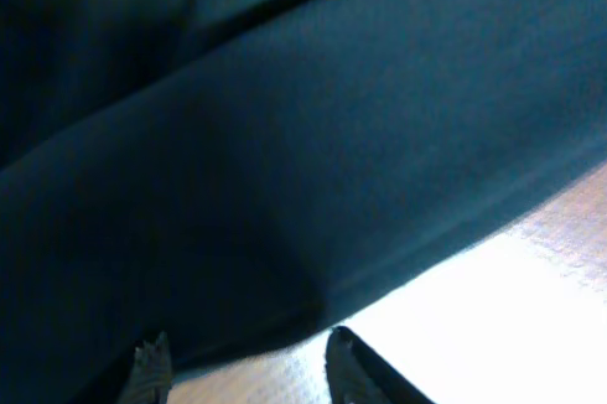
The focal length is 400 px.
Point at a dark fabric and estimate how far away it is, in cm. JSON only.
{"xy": [228, 210], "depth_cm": 12.7}
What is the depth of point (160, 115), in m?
0.12
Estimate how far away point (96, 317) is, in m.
0.13
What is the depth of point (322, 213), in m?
0.12
